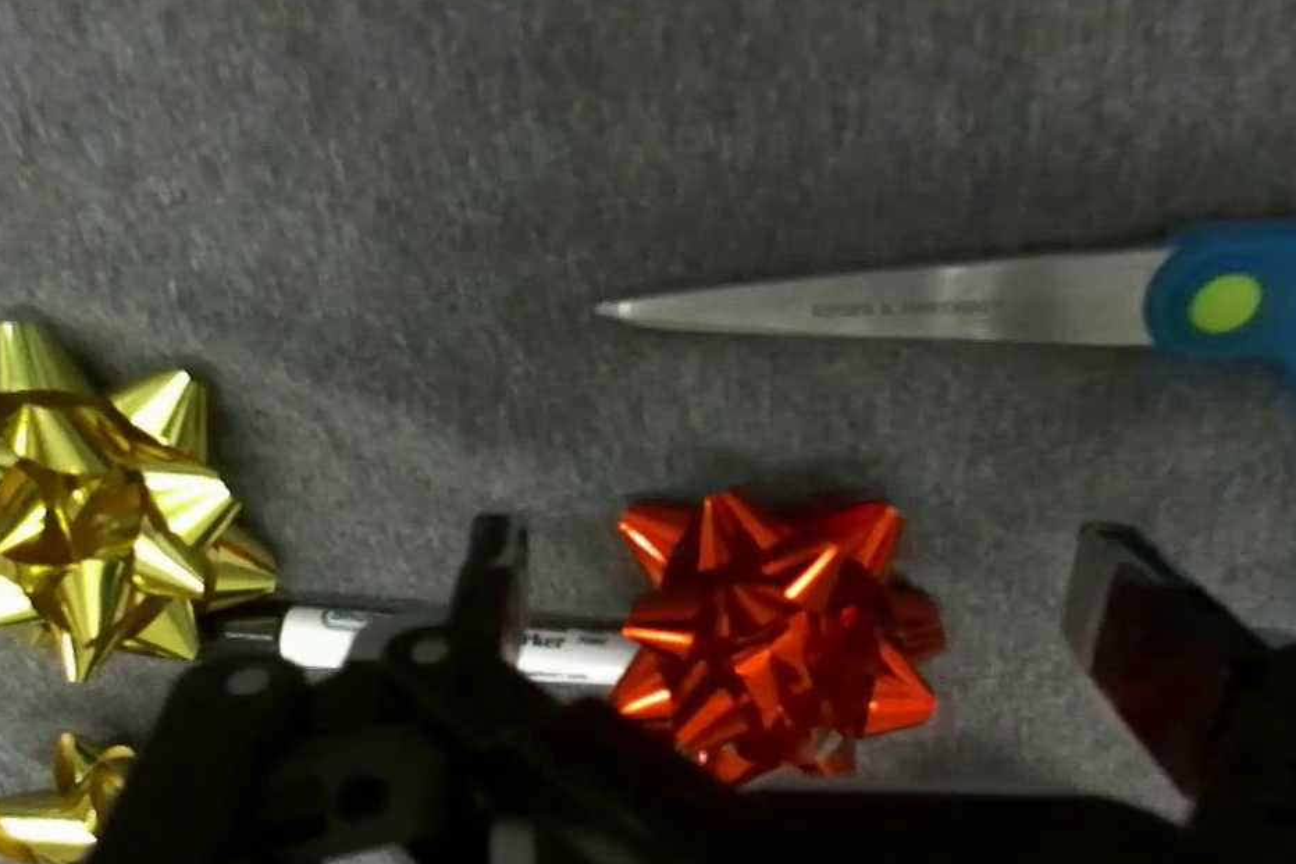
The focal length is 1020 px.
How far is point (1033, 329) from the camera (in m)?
0.16
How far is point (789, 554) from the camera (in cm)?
17.7
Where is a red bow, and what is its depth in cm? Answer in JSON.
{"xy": [778, 636], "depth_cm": 17.8}
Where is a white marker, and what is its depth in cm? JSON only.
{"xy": [576, 657], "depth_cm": 21.5}
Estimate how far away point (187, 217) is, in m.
0.17
